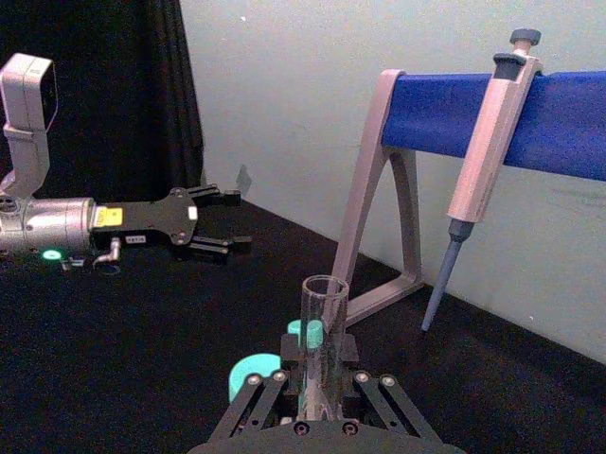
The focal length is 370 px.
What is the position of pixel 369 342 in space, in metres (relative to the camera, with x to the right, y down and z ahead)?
(0.074, 0.124, 0.399)

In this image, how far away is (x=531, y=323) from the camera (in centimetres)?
41.9

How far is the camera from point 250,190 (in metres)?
0.852

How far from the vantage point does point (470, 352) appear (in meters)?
0.383

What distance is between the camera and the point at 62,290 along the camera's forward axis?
49.9 centimetres

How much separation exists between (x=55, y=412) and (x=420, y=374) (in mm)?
326

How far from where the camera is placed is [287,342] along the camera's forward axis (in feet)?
0.492

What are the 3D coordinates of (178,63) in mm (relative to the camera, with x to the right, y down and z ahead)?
(-295, -395, 893)

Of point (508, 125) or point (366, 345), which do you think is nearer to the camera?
point (508, 125)

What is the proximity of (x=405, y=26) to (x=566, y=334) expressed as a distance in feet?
1.296

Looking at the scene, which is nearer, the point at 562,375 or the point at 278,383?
the point at 278,383

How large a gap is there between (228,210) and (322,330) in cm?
70.0

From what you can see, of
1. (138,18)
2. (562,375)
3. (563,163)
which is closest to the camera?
(563,163)

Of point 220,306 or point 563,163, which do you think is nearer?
point 563,163

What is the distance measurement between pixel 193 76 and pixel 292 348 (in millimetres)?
918

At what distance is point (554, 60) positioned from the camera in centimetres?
34.3

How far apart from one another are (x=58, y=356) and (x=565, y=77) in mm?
506

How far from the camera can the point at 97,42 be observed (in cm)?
80.9

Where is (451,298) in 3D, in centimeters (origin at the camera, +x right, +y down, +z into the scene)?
(19.3, 9.1, 47.7)

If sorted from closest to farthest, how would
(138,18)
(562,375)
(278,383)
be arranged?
(278,383) < (562,375) < (138,18)

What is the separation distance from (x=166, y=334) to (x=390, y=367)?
0.242m

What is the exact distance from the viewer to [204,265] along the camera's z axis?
0.567 metres

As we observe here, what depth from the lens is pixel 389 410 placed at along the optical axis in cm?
12.1
